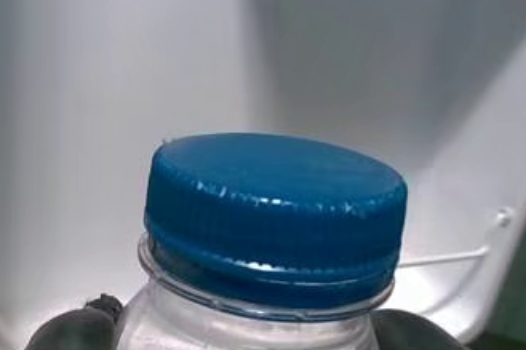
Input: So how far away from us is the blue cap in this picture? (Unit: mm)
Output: 67 millimeters.
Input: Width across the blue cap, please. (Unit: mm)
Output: 29 millimeters.
